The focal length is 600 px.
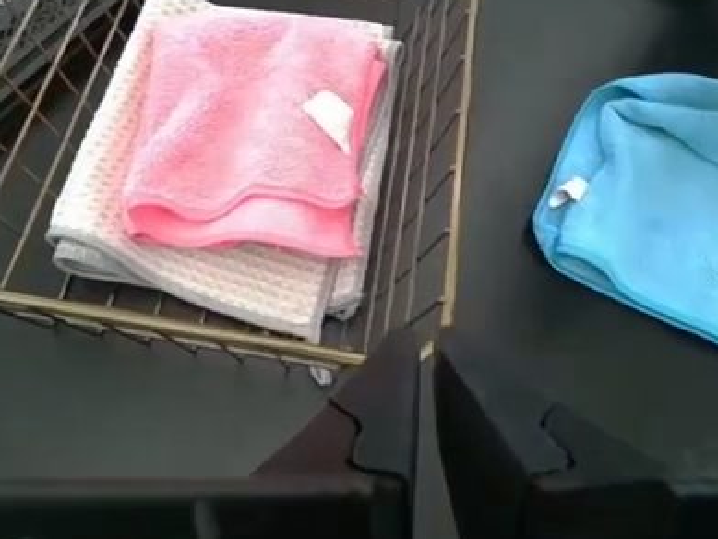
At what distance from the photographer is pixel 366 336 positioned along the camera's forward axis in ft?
1.087

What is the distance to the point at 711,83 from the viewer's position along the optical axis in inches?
15.11

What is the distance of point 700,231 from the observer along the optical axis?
14.37 inches

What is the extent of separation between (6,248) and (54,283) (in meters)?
0.037

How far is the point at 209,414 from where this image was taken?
1.023 ft

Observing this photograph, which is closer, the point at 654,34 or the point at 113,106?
the point at 113,106

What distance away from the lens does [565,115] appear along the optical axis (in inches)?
15.99

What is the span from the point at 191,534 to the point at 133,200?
286 mm

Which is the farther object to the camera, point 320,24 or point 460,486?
point 320,24

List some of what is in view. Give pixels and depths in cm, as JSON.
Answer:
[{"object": "hot pink towel", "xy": [248, 126], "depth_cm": 32.7}, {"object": "folded white towel", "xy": [120, 244], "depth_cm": 30.8}]

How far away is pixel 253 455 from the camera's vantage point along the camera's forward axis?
30.6 centimetres

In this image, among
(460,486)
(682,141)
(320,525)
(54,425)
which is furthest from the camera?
(682,141)

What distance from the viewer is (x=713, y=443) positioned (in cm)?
32.7

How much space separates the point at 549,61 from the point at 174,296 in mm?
305

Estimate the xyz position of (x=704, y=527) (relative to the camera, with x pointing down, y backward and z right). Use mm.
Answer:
(16, -36, 21)

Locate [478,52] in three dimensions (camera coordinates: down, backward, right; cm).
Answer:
(-15.6, -42.3, 8.6)

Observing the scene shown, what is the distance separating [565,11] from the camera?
444 mm

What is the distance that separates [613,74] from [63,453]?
0.423 metres
